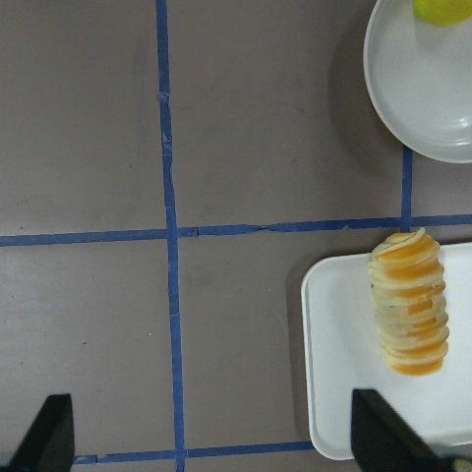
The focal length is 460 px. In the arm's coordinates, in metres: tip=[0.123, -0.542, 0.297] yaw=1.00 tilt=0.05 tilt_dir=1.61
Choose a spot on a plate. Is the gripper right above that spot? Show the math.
Plate: pixel (425, 69)
Spot straight below the gripper: (175, 269)
Gap right in the picture ≈ 0.243 m
Gap up in the picture ≈ 0.188 m
Picture right, in the arm's axes = (cos(yaw), sin(yaw)) = (cos(1.00), sin(1.00)) = (0.540, 0.841)
Picture up, in the arm's axes = (-sin(yaw), cos(yaw)) = (-0.841, 0.540)
Move = gap right · picture right + gap up · picture up = 0.243 · (0.540, 0.841) + 0.188 · (-0.841, 0.540) = (-0.027, 0.306) m
New position = tip + move = (0.123, -0.542) + (-0.027, 0.306) = (0.096, -0.236) m
Length of the move = √((-0.027)² + 0.306²) = 0.307 m
Lined up (within 0.02 m)? 0.307 ≥ 0.02, so no
